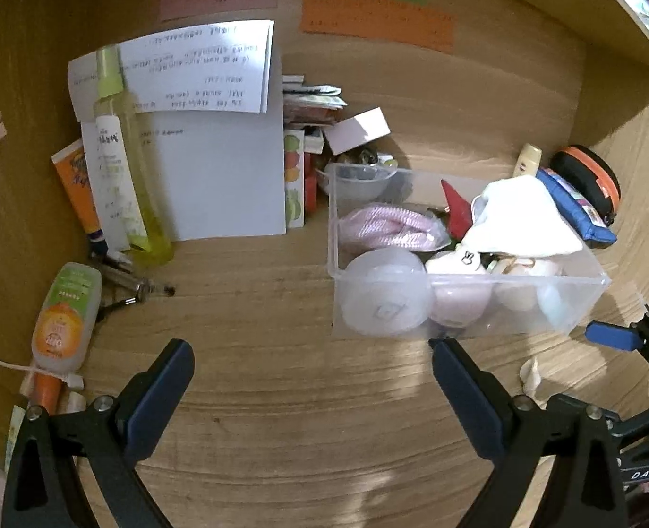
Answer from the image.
* **camera depth of point [179, 231] (m):** 0.287
* **camera depth of point [211, 431] (m):** 0.154
* **camera depth of point [300, 386] (m):** 0.185
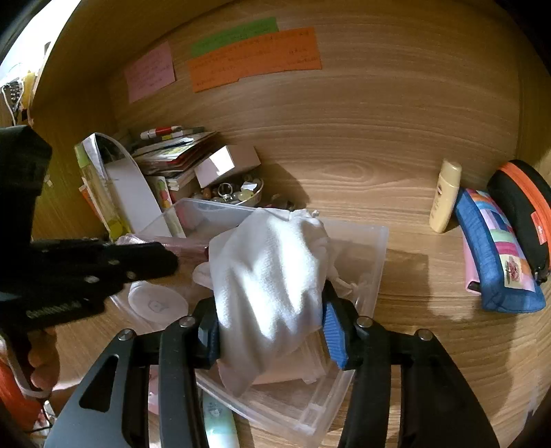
* **camera depth of point [407, 301] (m):** 0.177
* **camera depth of point [221, 242] (m):** 0.124
* **camera depth of point [385, 152] (m):** 0.249
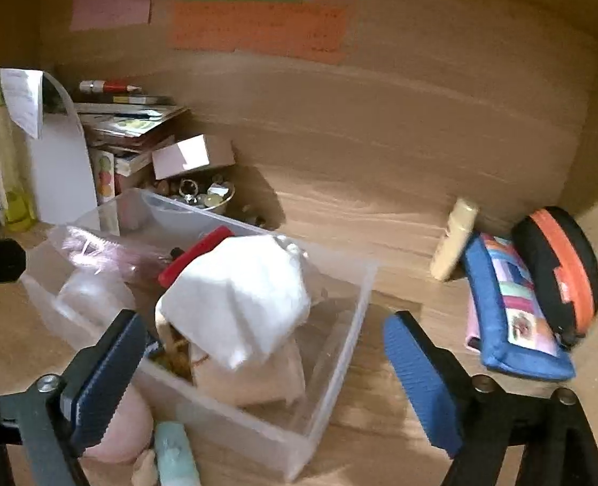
* **camera depth of point [197, 268] (m):** 0.206
* **camera depth of point [517, 338] (m):** 0.235
* **camera depth of point [110, 153] (m):** 0.302
